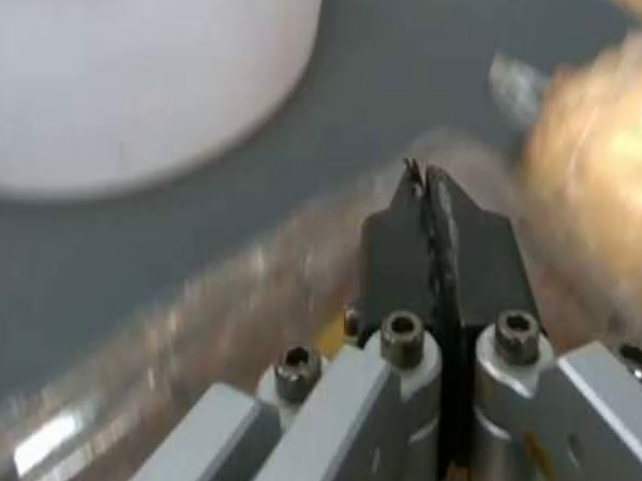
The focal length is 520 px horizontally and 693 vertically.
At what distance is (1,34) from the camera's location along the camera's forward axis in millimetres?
150

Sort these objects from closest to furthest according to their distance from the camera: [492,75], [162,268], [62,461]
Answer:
[62,461] < [162,268] < [492,75]

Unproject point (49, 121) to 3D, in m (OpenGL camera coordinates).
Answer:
(-0.085, 0.028, -0.174)

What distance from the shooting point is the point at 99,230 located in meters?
0.204

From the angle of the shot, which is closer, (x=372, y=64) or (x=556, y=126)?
(x=556, y=126)

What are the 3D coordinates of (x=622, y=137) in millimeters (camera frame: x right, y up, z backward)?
(95, 24, -154)

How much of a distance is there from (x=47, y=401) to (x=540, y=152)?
16.8 cm

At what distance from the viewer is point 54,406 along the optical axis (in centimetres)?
16.4

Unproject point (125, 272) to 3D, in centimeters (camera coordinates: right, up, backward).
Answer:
(-6.7, -0.8, -19.3)

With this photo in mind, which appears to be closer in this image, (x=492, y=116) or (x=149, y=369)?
(x=149, y=369)

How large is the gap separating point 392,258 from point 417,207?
0.018 meters

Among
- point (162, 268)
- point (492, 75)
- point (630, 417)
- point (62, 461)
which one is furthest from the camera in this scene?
point (492, 75)

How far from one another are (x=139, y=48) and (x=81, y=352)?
74 millimetres

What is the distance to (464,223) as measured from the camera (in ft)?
0.368

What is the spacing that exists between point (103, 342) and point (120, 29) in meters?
0.074

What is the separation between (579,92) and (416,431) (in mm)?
124

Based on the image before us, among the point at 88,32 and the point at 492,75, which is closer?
the point at 88,32

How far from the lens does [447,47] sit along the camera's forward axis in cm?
26.8

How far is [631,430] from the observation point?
0.204 ft

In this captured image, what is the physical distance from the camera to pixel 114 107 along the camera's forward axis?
0.581ft

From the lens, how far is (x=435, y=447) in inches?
3.64

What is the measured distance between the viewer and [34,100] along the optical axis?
0.547ft

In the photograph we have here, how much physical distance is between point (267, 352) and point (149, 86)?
0.077 meters
